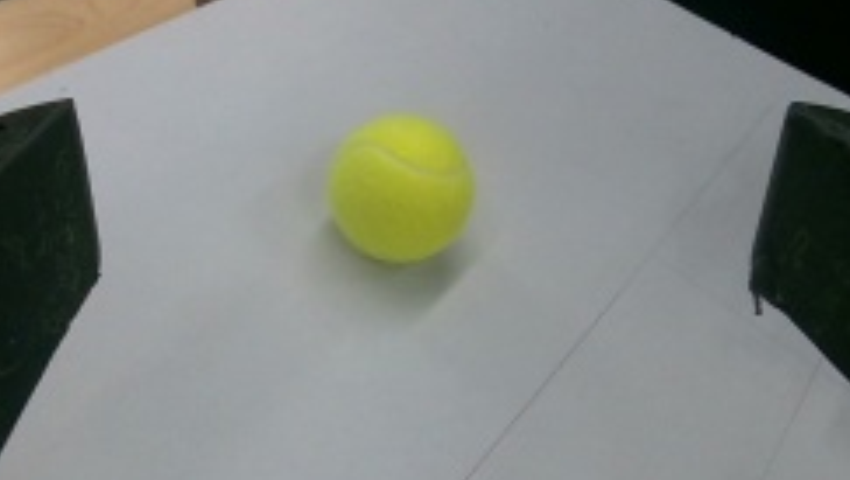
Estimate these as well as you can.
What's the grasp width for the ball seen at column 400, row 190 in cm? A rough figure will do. approximately 6 centimetres
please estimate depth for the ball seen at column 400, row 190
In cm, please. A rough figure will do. approximately 32 centimetres
